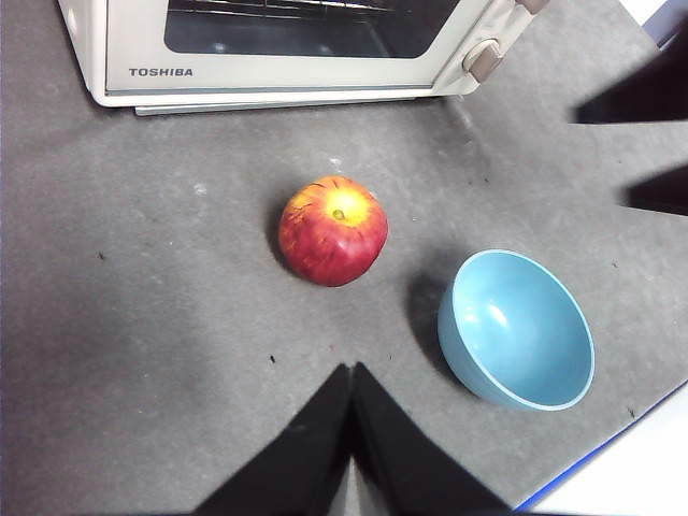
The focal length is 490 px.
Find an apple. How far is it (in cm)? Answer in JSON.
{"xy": [334, 231], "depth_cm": 31.5}
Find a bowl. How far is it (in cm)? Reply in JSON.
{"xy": [516, 328], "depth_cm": 40.4}
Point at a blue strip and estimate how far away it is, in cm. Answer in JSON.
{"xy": [564, 476], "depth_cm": 37.1}
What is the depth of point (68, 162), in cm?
32.9
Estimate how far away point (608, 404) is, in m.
0.426
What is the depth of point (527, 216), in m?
0.507
